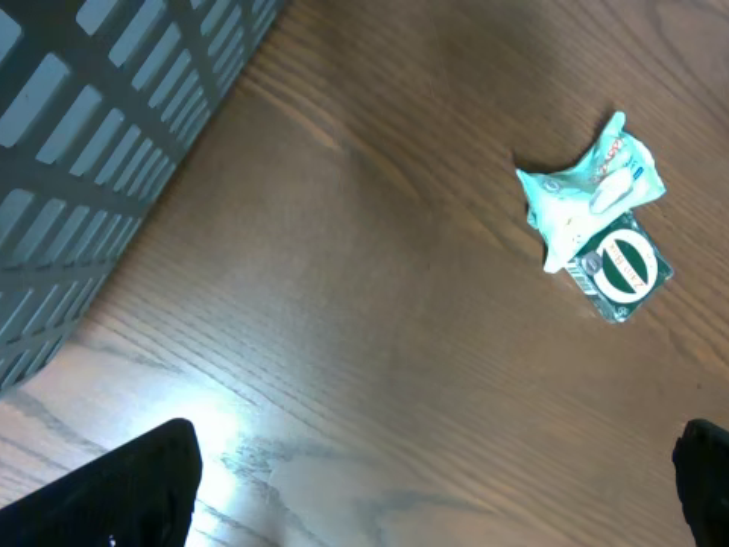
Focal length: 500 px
Sideways, where's the teal packet at pixel 620,268 compared to the fingertips?
(A) left: 14.2 centimetres
(B) right: 14.2 centimetres
-> B
Tell me whether the jaws would still fall short of the teal packet at pixel 620,268 once pushed 50 centimetres along their axis.
(A) No
(B) Yes
-> A
